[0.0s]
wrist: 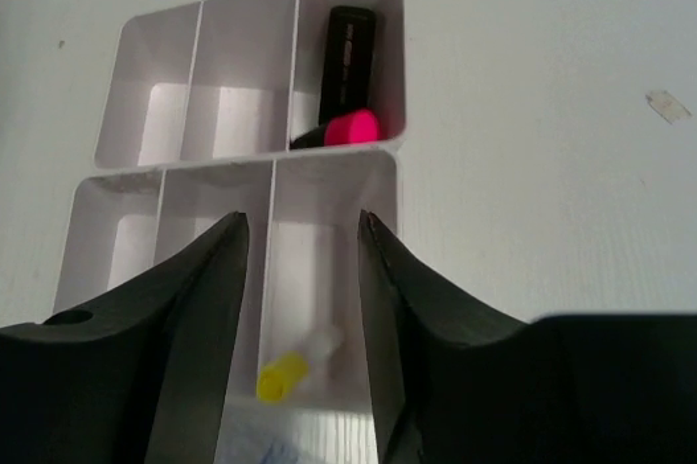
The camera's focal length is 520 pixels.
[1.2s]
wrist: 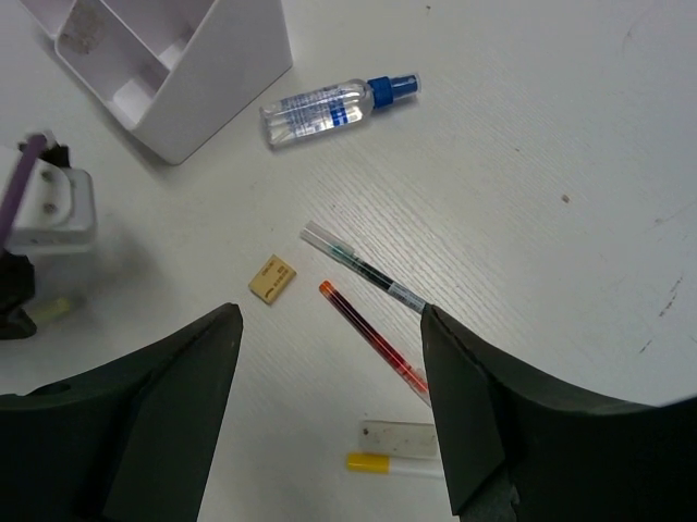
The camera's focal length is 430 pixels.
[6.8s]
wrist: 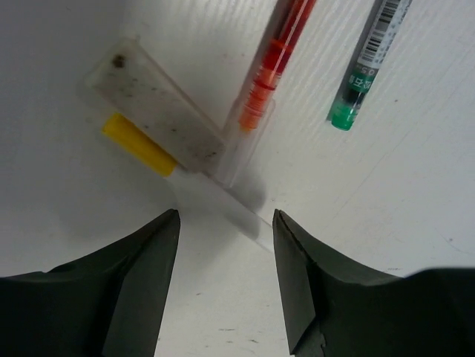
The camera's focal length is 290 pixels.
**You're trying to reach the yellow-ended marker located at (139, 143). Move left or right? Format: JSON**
{"answer": "left"}

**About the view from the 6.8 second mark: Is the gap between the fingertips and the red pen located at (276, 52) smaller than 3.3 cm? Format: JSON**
{"answer": false}

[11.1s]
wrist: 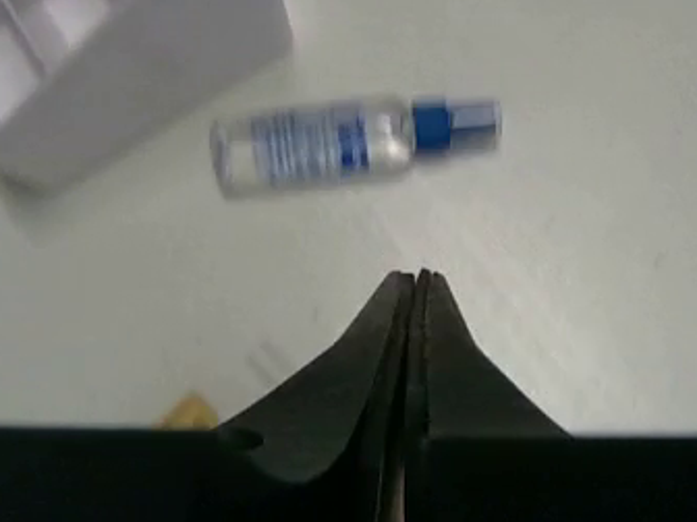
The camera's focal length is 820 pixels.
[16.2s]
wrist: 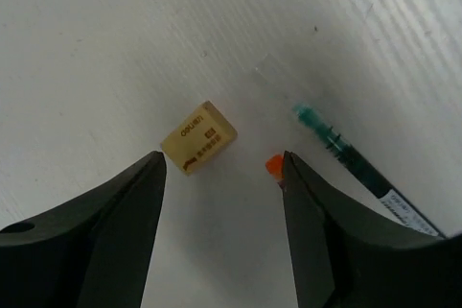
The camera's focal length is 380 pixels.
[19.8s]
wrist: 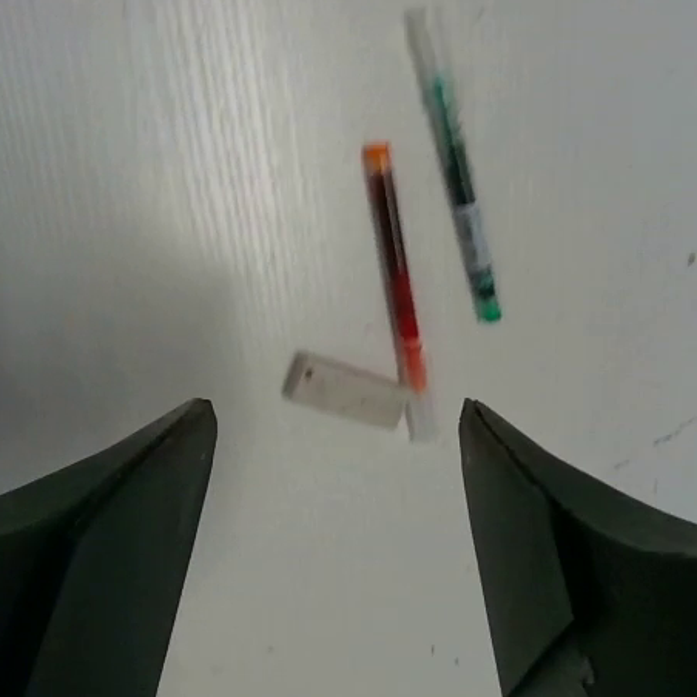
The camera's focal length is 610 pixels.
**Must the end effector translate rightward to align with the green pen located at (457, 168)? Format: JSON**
{"answer": true}

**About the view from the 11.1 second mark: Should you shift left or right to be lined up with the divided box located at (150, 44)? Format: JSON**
{"answer": "left"}

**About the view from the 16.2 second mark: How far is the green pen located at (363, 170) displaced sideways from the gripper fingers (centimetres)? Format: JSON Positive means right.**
{"right_cm": 6.4}

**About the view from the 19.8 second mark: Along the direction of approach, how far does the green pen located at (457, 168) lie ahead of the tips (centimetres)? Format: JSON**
{"answer_cm": 14.8}

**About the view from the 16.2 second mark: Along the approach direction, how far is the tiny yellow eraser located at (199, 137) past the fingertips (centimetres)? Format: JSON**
{"answer_cm": 2.8}

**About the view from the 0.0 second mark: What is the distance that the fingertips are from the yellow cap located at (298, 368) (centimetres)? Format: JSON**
{"answer_cm": 8.0}

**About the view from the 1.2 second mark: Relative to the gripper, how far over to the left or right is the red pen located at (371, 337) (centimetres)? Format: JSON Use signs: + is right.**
{"right_cm": 2.2}

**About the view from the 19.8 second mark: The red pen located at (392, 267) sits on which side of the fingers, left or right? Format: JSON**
{"answer": "right"}

